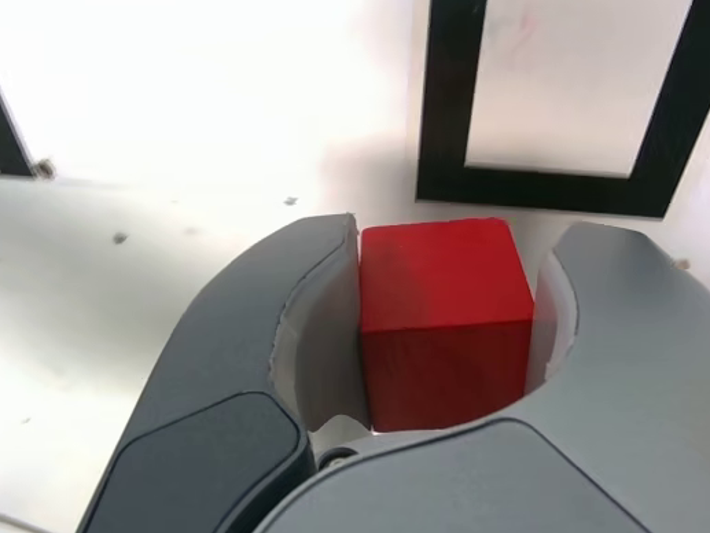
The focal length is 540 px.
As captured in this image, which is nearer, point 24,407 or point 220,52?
point 220,52

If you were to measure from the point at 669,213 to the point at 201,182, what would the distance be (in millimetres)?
189

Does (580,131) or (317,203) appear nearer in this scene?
(580,131)

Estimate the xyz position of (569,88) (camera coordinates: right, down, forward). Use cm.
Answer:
(7.3, -6.1, 18.3)

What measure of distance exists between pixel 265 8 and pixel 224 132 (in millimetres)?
51

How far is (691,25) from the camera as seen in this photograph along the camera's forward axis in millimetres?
166

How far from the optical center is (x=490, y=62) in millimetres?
181

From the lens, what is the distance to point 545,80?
7.17 inches

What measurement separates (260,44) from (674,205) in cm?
16.6

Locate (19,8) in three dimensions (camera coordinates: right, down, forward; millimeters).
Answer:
(-121, -93, 193)

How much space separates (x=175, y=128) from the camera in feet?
0.703

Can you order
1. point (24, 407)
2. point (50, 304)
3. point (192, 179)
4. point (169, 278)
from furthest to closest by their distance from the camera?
1. point (24, 407)
2. point (50, 304)
3. point (169, 278)
4. point (192, 179)

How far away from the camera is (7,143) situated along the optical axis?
23.0cm

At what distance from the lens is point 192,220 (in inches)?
9.49

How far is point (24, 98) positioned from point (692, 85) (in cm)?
24.9

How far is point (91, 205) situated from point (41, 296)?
7.9 centimetres

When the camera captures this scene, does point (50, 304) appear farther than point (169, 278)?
Yes

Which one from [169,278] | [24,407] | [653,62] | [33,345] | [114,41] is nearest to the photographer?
[653,62]

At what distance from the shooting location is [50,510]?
463mm

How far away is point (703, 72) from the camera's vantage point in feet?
0.568

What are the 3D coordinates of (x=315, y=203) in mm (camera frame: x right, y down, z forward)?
(-17, -26, 226)

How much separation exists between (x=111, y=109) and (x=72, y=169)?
0.040 m

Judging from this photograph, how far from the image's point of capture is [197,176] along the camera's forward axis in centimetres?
22.7
